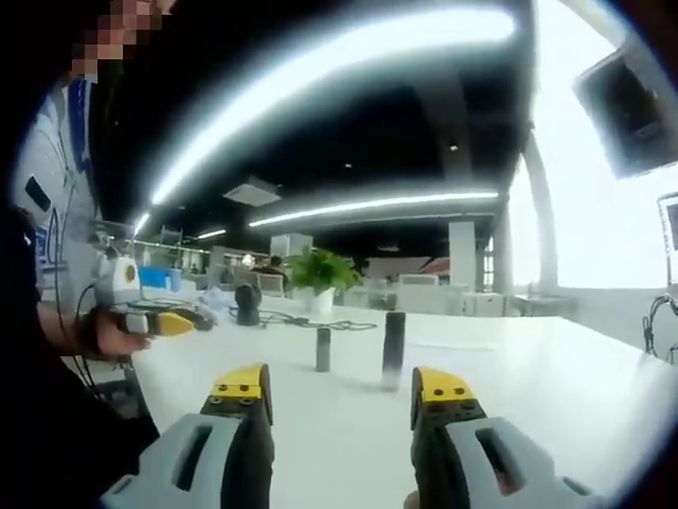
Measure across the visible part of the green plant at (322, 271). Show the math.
True span ≈ 20.1 cm
Edge pixels: (318, 248), (326, 289)
Apparent span = √((326 − 318)² + (289 − 248)²) = 42 px
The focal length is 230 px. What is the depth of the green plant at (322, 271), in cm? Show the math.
Depth = focal length × true span ÷ apparent span = 230 × 20.1 ÷ 42 = 110.1 cm
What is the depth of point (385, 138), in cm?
251.0
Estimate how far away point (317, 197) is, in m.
4.224
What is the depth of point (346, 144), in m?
2.687
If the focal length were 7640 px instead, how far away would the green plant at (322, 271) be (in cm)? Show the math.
Depth = focal length × true span ÷ apparent span = 7640 × 20.1 ÷ 42 = 3656.3 cm
